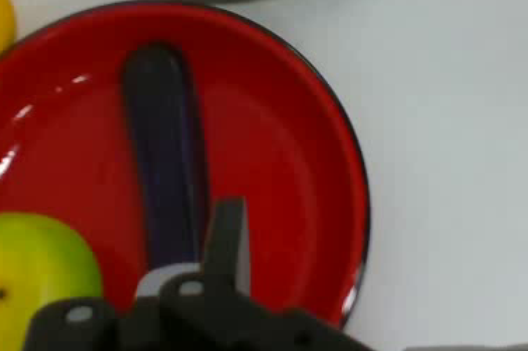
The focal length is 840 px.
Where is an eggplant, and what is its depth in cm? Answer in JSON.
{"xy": [164, 154], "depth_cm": 44.4}
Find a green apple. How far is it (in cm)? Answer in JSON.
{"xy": [7, 291], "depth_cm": 39.3}
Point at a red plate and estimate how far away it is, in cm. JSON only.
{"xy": [266, 144], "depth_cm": 46.7}
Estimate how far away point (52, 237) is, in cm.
41.6
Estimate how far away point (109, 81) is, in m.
0.481
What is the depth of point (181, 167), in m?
0.442
